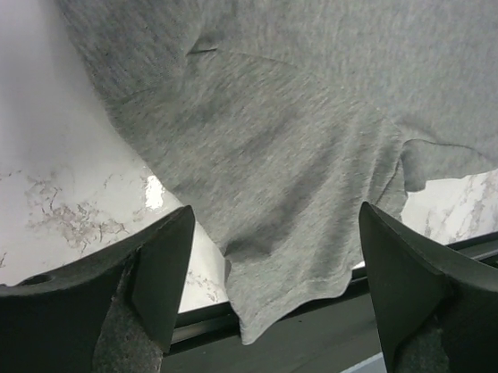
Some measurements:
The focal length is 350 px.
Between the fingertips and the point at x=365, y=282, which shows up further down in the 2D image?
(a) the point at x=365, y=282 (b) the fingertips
a
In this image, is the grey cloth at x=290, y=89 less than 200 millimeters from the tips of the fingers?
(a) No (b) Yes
b
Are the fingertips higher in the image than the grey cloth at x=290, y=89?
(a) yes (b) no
b
